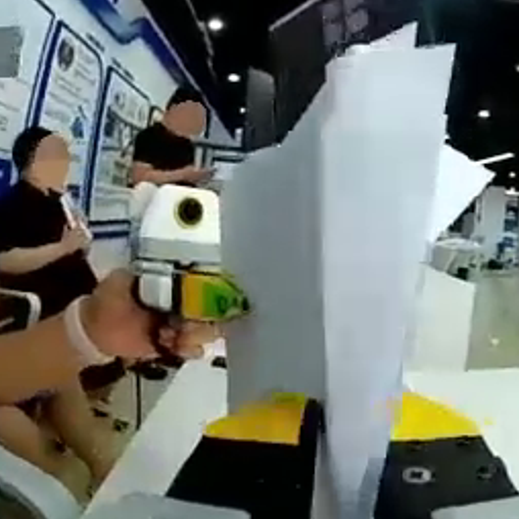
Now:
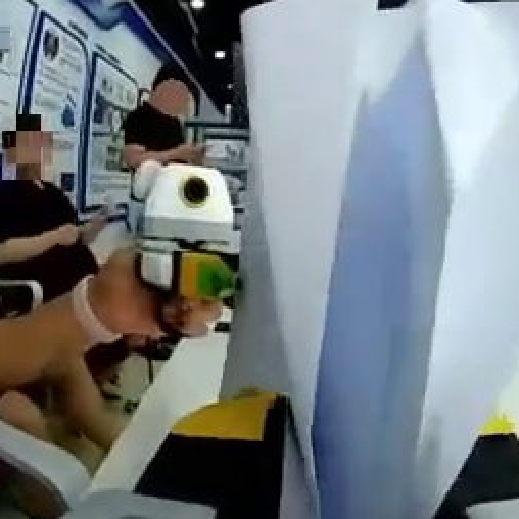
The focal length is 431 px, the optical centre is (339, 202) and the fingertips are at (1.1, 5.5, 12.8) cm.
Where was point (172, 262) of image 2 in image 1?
[172, 283]
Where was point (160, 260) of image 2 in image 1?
[159, 281]
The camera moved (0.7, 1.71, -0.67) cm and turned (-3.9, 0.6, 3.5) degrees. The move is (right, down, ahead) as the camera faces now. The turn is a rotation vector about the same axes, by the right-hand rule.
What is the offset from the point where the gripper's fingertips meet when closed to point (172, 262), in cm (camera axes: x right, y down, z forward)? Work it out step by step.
Match in image 1: (172, 283)
Lens distortion: too large to triangulate
Depth ≈ 29.3 cm
Right of the camera ≈ -12.1 cm
Down from the camera ≈ 4.4 cm
Offset = (right, down, depth) - fingertips = (-12.1, 4.4, 29.3) - (1.1, 5.5, 12.8) = (-13.2, -1.1, 16.5) cm
Between the fingers? no
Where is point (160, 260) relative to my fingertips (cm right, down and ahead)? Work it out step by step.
Match in image 1: (159, 281)
Lens distortion: too large to triangulate
Depth ≈ 29.6 cm
Right of the camera ≈ -13.2 cm
Down from the camera ≈ 4.3 cm
Offset = (right, down, depth) - fingertips = (-13.2, 4.3, 29.6) - (1.1, 5.5, 12.8) = (-14.3, -1.2, 16.8) cm
Between the fingers? no
